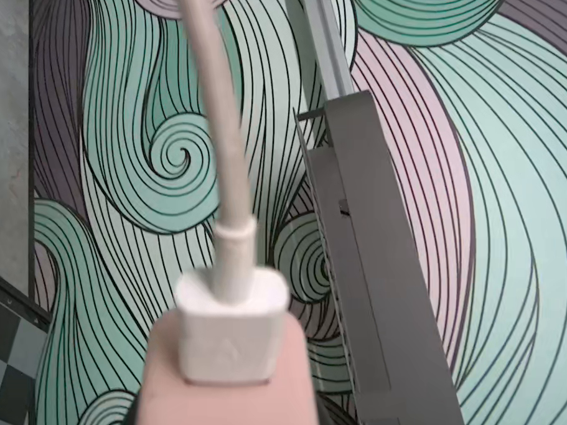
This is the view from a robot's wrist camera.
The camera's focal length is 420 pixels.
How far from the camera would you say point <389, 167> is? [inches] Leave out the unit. 12.2
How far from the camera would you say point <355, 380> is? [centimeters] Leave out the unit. 28.4
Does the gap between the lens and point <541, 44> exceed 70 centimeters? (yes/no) no
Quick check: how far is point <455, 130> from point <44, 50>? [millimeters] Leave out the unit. 542
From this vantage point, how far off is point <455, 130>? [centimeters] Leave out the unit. 47.3
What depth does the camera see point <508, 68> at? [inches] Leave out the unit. 18.9
